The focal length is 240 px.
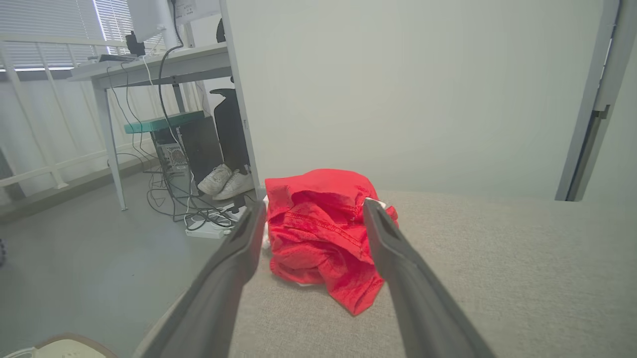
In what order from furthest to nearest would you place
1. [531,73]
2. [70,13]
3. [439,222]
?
1. [70,13]
2. [531,73]
3. [439,222]

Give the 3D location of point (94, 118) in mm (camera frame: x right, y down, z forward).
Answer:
(-1703, -546, 1763)

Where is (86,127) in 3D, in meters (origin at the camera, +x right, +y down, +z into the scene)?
(-1.732, -0.474, 1.728)

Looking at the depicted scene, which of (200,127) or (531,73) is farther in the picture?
(200,127)

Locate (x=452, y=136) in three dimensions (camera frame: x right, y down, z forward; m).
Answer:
(0.370, -0.151, 0.671)

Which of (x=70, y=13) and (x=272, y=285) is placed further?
(x=70, y=13)

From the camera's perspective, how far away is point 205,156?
56.52 inches

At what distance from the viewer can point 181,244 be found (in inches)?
38.60

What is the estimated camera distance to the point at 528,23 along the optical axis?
53.5 centimetres

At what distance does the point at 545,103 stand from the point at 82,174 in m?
2.594

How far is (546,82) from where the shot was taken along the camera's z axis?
564 millimetres

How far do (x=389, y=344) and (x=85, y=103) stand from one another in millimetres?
2456

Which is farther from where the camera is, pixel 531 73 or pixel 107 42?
pixel 107 42

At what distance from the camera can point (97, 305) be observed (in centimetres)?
71.3

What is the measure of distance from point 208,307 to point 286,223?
0.216 m

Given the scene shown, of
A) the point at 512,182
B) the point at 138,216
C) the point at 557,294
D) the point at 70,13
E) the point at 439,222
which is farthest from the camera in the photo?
the point at 70,13

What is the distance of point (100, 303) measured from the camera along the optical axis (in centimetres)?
71.9

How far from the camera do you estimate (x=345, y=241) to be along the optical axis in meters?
0.252

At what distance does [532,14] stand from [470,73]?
0.573 feet

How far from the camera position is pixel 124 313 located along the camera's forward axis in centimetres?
67.4

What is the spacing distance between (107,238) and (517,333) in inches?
56.89

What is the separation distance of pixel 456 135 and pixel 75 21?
2.696m

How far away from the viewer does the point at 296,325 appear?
246mm
